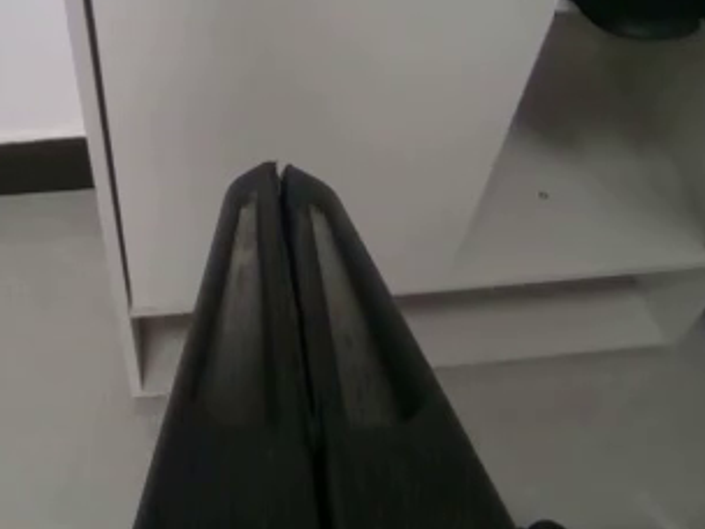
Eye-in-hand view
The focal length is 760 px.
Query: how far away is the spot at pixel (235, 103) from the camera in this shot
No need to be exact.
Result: 38cm.
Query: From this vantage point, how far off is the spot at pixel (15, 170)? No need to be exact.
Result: 67cm.
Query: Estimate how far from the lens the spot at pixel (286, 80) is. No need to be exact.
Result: 38cm.
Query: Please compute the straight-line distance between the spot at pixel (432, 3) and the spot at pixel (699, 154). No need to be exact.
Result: 36cm.
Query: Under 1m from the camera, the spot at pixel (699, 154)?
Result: Yes.
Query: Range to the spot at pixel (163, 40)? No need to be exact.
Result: 34cm.
